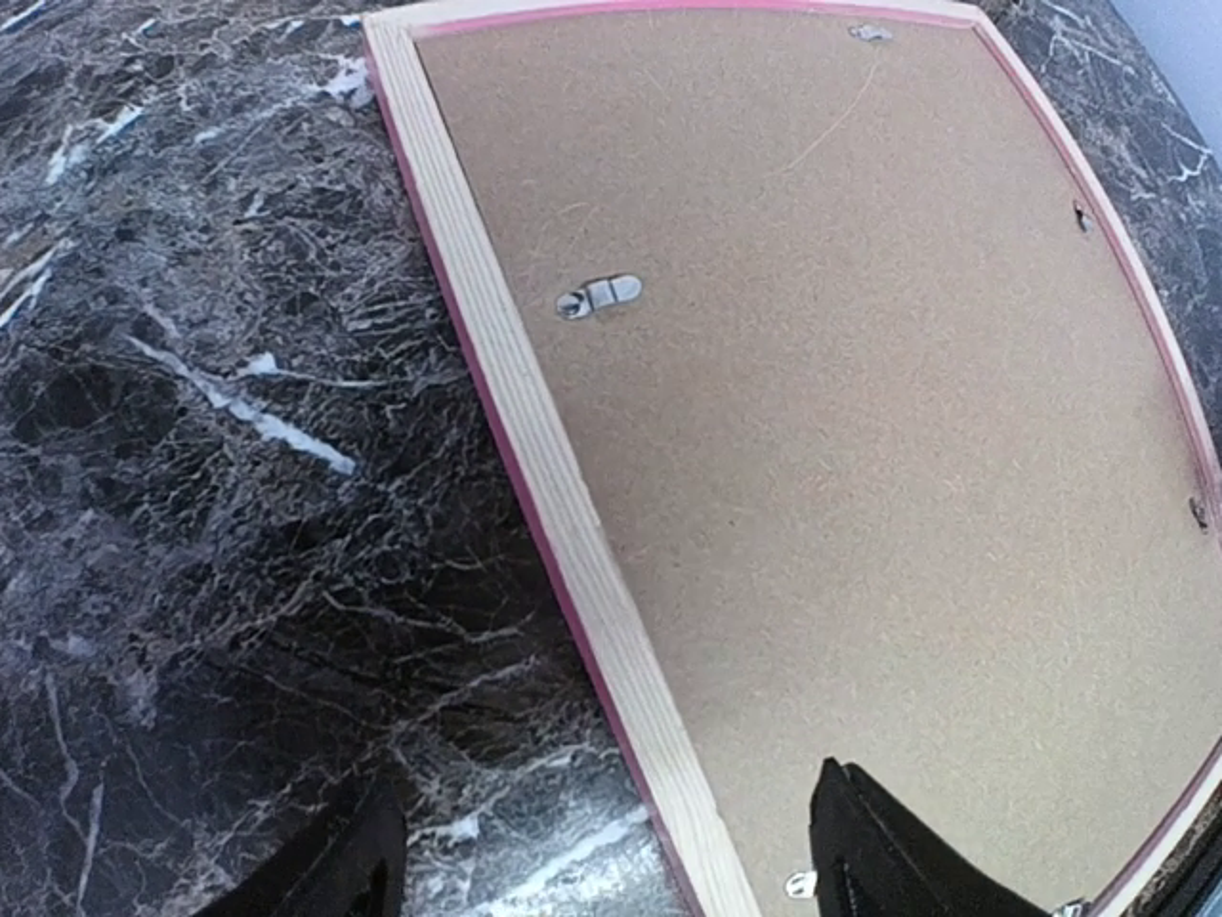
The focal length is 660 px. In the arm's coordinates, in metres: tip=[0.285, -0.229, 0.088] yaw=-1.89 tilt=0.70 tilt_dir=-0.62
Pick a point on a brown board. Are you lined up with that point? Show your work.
Brown board: pixel (888, 472)
Going straight down, the gripper lands at: (541, 732)
Error right in the image ≈ 0.104 m
Error up in the image ≈ 0.070 m
Image right, in the arm's axes = (cos(yaw), sin(yaw)) = (cos(-1.89), sin(-1.89)) = (-0.314, -0.949)
Image up, in the arm's axes = (-sin(yaw), cos(yaw)) = (0.949, -0.314)
Move = error right · image right + error up · image up = 0.104 · (-0.314, -0.949) + 0.070 · (0.949, -0.314) = (0.034, -0.121) m
Goal = tip + move = (0.285, -0.229) + (0.034, -0.121) = (0.319, -0.350) m
Length of the move = √(0.034² + (-0.121)²) = 0.126 m
Lined up (within 0.02 m)? 0.126 ≥ 0.02, so no
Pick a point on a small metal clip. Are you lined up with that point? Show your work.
Small metal clip: pixel (608, 291)
Going straight down, the gripper lands at: (541, 732)
Error right in the image ≈ 0.016 m
Error up in the image ≈ 0.118 m
Image right, in the arm's axes = (cos(yaw), sin(yaw)) = (cos(-1.89), sin(-1.89)) = (-0.314, -0.949)
Image up, in the arm's axes = (-sin(yaw), cos(yaw)) = (0.949, -0.314)
Move = error right · image right + error up · image up = 0.016 · (-0.314, -0.949) + 0.118 · (0.949, -0.314) = (0.107, -0.052) m
Goal = tip + move = (0.285, -0.229) + (0.107, -0.052) = (0.392, -0.281) m
Length of the move = √(0.107² + (-0.052)²) = 0.119 m
Lined up (within 0.02 m)? 0.119 ≥ 0.02, so no
